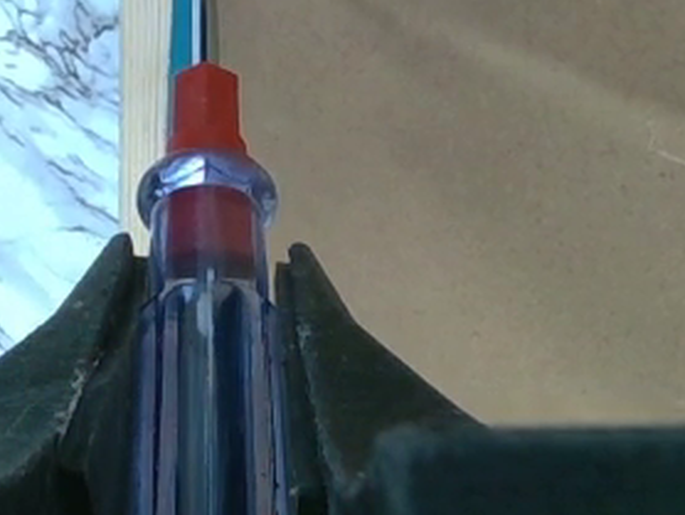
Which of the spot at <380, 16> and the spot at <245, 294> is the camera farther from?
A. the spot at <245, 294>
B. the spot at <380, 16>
B
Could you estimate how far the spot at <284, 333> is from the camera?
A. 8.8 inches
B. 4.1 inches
B
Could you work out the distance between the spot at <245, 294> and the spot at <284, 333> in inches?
0.5 inches
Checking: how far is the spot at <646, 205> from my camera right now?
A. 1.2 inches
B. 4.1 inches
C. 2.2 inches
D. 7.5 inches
D
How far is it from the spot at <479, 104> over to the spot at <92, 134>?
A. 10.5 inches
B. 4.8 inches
B
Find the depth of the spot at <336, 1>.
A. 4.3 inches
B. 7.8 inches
B
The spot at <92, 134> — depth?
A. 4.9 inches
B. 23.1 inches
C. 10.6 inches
C
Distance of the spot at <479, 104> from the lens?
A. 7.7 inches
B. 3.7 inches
A
